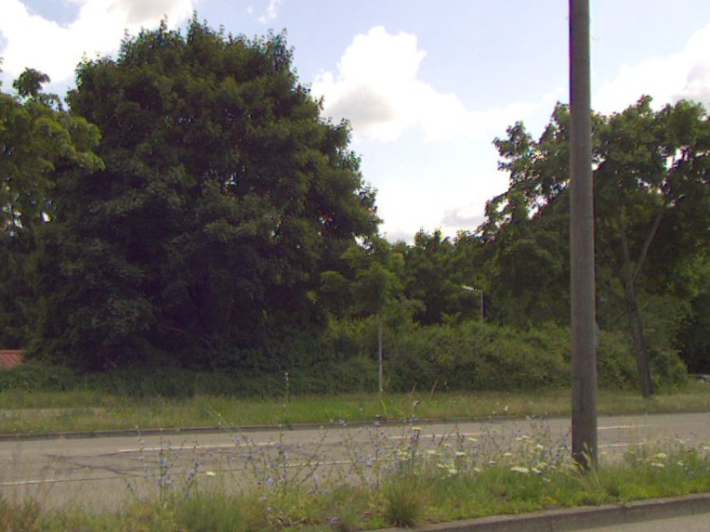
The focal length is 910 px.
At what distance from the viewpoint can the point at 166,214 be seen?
2809 cm

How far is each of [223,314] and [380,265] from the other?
958cm

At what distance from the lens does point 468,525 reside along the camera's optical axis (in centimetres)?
725

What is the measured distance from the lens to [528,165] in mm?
35357

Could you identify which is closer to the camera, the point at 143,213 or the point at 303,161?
the point at 143,213

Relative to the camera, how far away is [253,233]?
2790cm

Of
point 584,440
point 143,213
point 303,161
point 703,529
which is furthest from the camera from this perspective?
point 303,161

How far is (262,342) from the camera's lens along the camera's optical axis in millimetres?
30545

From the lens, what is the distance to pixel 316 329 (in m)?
32.9

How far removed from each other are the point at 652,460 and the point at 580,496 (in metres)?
1.55

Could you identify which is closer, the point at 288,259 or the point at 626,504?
the point at 626,504

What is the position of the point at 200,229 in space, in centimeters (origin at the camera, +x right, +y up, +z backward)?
(-469, 109, -2763)

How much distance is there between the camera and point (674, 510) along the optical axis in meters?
8.73

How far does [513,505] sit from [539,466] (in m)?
1.34

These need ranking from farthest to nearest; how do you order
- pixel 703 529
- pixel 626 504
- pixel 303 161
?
pixel 303 161 → pixel 626 504 → pixel 703 529

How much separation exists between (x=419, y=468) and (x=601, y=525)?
4.87 ft

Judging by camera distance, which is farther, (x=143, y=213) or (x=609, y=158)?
(x=609, y=158)

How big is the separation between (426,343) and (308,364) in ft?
22.4

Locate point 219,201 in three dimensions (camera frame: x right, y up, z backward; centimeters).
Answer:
(-406, 190, -2734)

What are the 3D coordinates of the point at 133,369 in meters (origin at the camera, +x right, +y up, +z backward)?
(-6.85, -3.06, -27.72)

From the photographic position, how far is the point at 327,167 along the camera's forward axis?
30861 millimetres

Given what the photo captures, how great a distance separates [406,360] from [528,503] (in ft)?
89.3

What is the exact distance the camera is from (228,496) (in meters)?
6.52
